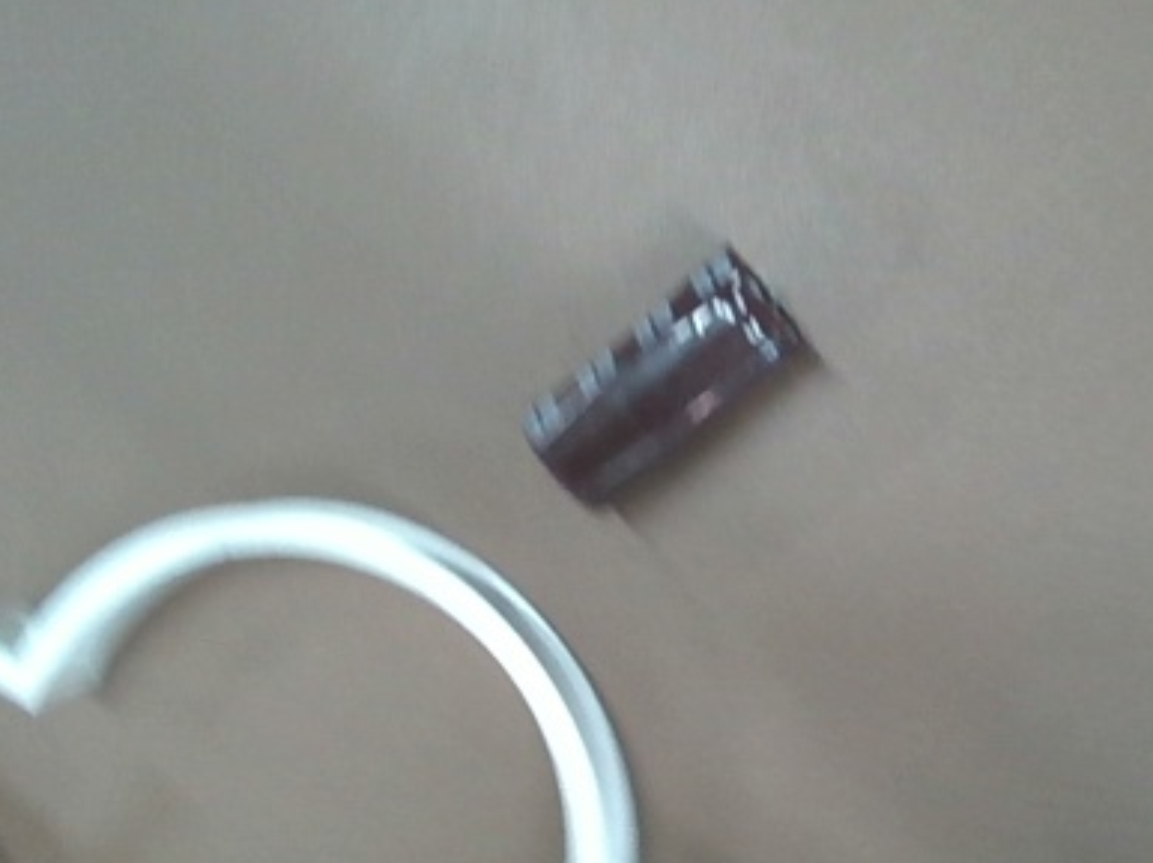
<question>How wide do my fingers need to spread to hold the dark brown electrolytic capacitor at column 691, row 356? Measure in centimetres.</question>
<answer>2.6 centimetres.</answer>
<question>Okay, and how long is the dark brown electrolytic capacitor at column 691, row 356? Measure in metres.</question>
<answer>0.061 metres.</answer>
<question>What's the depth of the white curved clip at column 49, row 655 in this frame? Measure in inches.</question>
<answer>11.2 inches.</answer>
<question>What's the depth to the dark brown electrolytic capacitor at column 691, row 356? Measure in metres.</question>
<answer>0.253 metres.</answer>
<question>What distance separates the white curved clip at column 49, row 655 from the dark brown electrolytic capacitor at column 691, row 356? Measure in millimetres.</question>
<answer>176 millimetres.</answer>
